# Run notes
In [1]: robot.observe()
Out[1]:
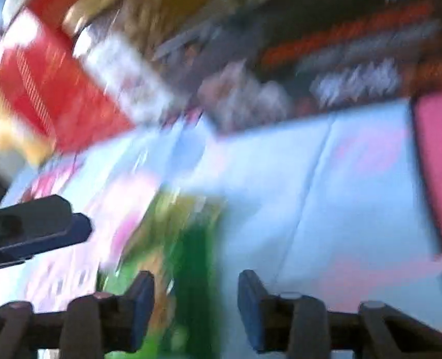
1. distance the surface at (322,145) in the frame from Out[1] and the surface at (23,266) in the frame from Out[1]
The distance from the surface at (322,145) in the frame from Out[1] to the surface at (23,266) in the frame from Out[1] is 32.3 centimetres.
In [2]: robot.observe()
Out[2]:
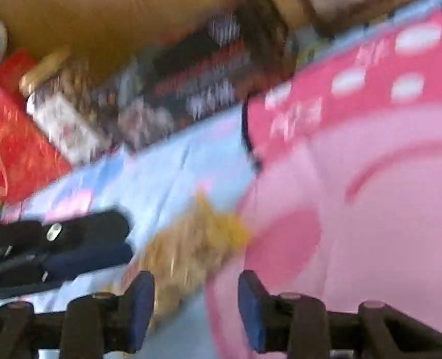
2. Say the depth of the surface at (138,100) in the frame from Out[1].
The depth of the surface at (138,100) in the frame from Out[1] is 37.9 centimetres.
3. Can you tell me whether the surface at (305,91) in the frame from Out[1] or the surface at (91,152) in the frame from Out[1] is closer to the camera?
Of the surface at (305,91) in the frame from Out[1] and the surface at (91,152) in the frame from Out[1], the lower depth value goes to the surface at (305,91) in the frame from Out[1].
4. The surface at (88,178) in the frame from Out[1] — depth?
The depth of the surface at (88,178) in the frame from Out[1] is 41.5 centimetres.
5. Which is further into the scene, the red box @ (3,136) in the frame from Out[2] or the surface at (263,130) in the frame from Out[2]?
As for the red box @ (3,136) in the frame from Out[2] and the surface at (263,130) in the frame from Out[2], the farther away is the red box @ (3,136) in the frame from Out[2].
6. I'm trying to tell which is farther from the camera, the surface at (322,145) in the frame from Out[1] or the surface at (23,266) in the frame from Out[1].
Of the two, the surface at (322,145) in the frame from Out[1] and the surface at (23,266) in the frame from Out[1], the farther is the surface at (23,266) in the frame from Out[1].
